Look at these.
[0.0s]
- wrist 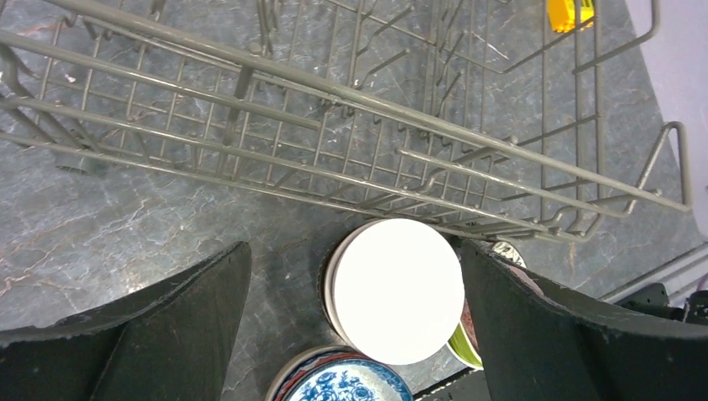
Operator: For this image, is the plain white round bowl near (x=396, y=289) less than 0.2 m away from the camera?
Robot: Nope.
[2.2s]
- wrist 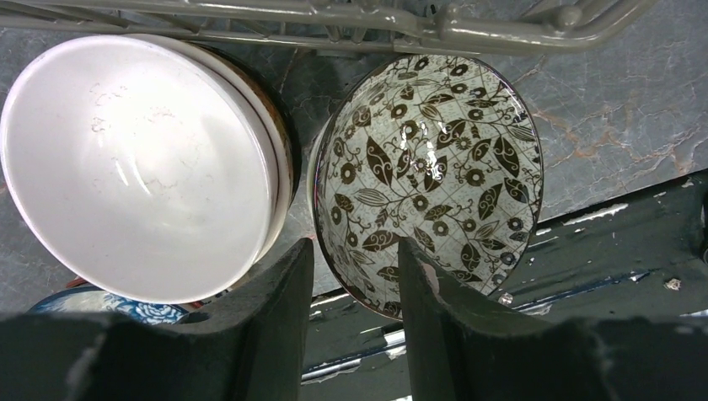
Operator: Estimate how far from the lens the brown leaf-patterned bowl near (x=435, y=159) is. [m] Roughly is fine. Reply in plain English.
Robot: 0.20 m or so.
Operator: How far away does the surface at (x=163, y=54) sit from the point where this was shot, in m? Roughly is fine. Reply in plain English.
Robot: Estimated at 0.13 m.
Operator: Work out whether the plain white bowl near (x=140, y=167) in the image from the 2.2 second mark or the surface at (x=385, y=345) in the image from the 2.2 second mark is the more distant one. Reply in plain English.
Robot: The more distant is the surface at (x=385, y=345) in the image from the 2.2 second mark.
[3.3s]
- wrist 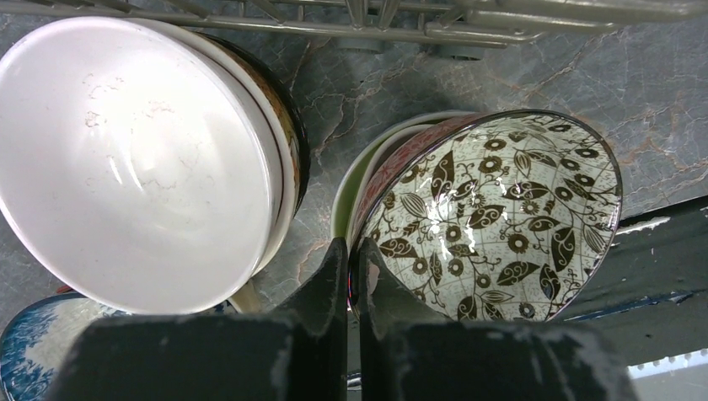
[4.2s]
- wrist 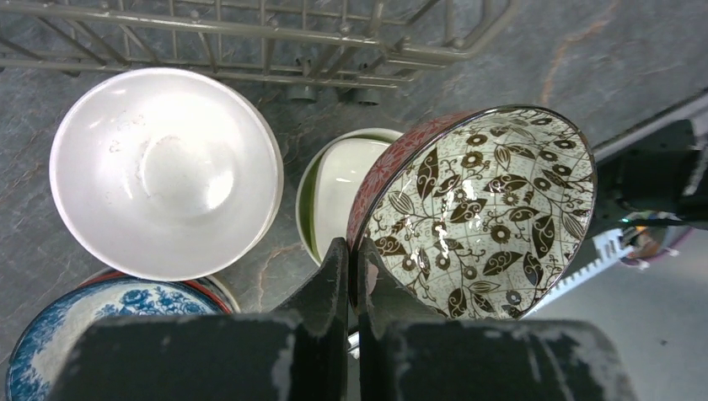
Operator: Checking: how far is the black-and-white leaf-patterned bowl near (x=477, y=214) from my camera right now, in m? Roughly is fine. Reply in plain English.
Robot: It's about 0.20 m away.
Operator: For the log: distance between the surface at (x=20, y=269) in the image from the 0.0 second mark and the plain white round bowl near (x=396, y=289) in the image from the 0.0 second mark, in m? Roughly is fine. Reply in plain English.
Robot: About 0.29 m.
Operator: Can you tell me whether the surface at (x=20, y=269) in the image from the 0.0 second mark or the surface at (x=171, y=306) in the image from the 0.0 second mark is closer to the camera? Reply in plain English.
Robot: It looks like the surface at (x=171, y=306) in the image from the 0.0 second mark is nearer.
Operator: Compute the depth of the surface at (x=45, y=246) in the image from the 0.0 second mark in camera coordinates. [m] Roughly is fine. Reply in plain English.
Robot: Its depth is about 0.29 m.
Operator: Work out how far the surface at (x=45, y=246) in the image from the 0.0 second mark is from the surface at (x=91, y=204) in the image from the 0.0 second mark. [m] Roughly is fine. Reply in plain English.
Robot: Straight line: 0.04 m.
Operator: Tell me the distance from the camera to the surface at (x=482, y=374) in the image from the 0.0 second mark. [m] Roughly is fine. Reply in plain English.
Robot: Close to 0.42 m.
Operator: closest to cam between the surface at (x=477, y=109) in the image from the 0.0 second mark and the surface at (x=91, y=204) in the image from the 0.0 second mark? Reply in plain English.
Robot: The surface at (x=91, y=204) in the image from the 0.0 second mark is nearer the lens.
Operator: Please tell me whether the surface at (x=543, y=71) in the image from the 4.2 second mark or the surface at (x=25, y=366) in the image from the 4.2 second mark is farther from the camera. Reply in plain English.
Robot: That would be the surface at (x=543, y=71) in the image from the 4.2 second mark.
